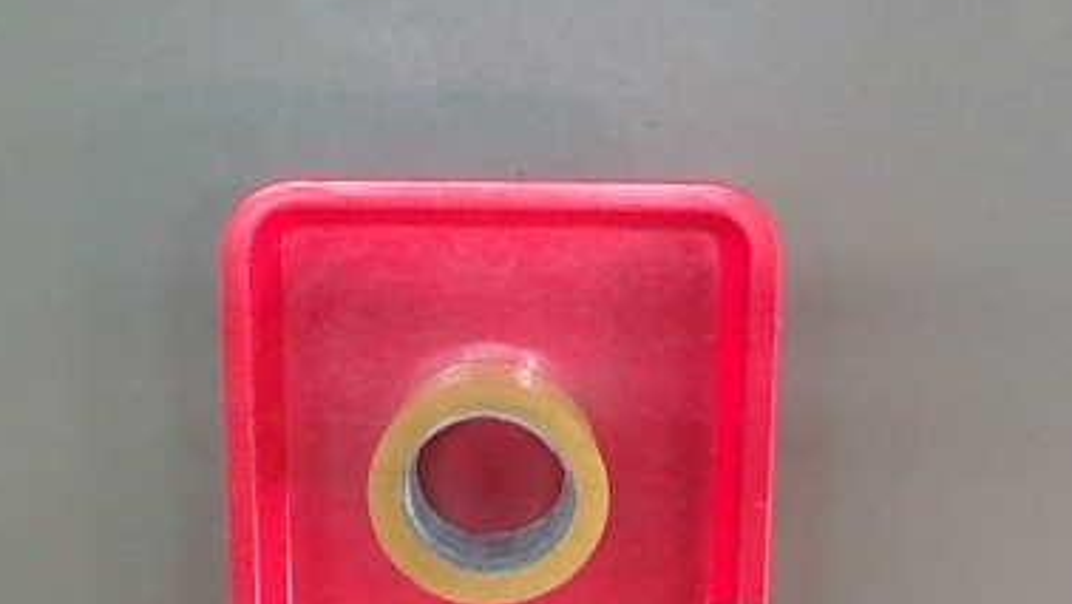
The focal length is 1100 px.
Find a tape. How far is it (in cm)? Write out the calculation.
Pixel: (460, 565)
Endpoints: (370, 483), (608, 483)
Size in the image = 608 − 370 = 238 px
Actual size ≈ 11.1 cm
Distance from the camera = focal length × actual size ÷ size in the image = 1100 × 11.1 ÷ 238 = 51.3 cm
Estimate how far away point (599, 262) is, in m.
0.55
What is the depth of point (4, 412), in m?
0.56
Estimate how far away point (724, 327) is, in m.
0.55
